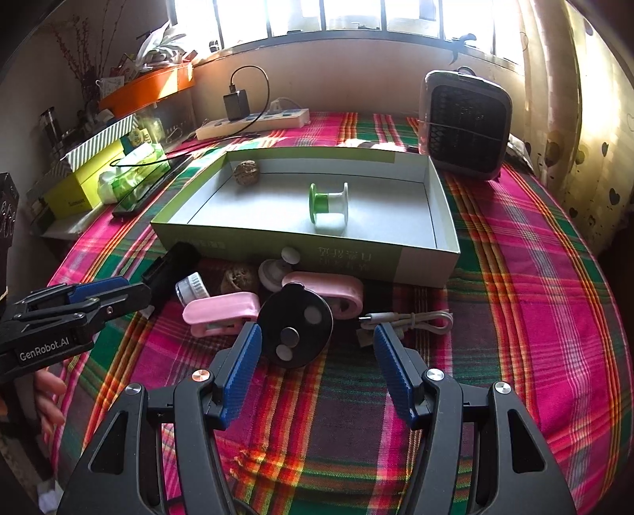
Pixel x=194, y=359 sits 5 inches from the camera.
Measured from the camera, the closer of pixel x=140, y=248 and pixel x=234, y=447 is pixel x=234, y=447.
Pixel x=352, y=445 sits 4 inches from the camera.
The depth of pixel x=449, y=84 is 7 inches.
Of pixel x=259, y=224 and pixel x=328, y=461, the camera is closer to pixel x=328, y=461.
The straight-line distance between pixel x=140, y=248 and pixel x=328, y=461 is 10 inches.
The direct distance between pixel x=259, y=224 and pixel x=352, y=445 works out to 7 inches.
